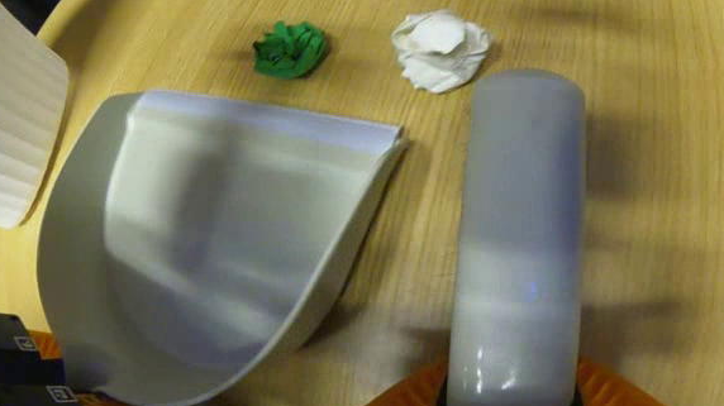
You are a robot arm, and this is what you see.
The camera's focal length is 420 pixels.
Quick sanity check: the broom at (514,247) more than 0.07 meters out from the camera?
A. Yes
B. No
A
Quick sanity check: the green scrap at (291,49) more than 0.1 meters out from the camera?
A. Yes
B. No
A
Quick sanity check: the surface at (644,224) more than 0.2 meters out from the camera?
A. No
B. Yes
A
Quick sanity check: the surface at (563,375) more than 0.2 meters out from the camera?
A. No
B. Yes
A
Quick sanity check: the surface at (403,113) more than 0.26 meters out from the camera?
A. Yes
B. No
B
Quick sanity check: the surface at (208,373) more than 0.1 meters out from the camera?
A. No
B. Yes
B
